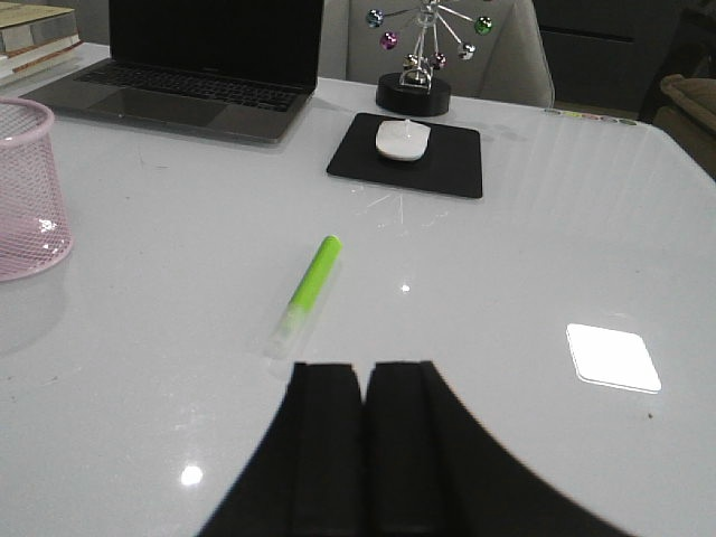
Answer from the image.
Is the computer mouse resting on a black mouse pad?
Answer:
Yes, the mouse is resting on a black pad.
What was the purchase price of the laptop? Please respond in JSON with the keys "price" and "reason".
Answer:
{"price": null, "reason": "The purchase price of the laptop cannot be determined from the photo."}
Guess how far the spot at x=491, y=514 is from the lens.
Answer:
7.1 cm
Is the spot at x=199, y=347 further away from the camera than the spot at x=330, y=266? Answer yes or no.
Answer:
no
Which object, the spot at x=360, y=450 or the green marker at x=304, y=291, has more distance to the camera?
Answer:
the green marker at x=304, y=291
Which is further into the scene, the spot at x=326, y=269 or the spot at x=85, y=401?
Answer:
the spot at x=326, y=269
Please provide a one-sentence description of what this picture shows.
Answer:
A gripper is positioned over a glossy white table that holds a green and translucent pen-like object, a white rectangular item, a pink mesh container, a laptop, a mouse on a black pad, and a decoration with colourful baubles.
